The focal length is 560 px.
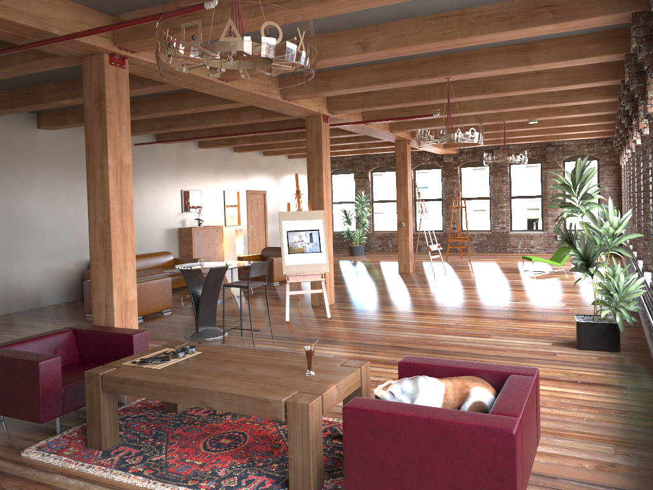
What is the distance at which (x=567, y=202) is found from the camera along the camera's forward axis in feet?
19.7

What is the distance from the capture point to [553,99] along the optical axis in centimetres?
891

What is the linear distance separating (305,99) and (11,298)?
5.92m

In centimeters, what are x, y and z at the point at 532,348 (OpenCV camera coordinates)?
(227, 142, 623)

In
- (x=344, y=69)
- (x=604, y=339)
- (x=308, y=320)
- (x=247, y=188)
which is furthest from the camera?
(x=247, y=188)

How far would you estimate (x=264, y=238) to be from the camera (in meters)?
16.5

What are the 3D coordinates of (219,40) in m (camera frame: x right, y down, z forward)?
(-0.47, -0.78, 2.48)

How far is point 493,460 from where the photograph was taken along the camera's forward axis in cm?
259

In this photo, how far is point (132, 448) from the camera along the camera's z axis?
12.6ft

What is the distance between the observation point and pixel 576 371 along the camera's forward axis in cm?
536

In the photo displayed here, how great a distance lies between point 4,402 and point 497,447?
3548 millimetres

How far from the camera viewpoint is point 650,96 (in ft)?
18.6

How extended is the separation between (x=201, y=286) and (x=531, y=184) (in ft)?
39.8

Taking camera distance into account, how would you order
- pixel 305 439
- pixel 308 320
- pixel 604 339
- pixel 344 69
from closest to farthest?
pixel 305 439 < pixel 604 339 < pixel 344 69 < pixel 308 320

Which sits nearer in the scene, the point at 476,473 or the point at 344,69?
the point at 476,473

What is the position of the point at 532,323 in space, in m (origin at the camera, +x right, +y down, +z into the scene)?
(2.72, 1.38, 7.44)

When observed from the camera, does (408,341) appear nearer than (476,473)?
No

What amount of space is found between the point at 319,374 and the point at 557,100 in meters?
7.00

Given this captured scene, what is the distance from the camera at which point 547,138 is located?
14.4 m

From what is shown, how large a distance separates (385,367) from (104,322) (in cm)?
273

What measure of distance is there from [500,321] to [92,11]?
6051mm

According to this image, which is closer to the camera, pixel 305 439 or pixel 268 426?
pixel 305 439

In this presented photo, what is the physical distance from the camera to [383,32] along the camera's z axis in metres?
5.49
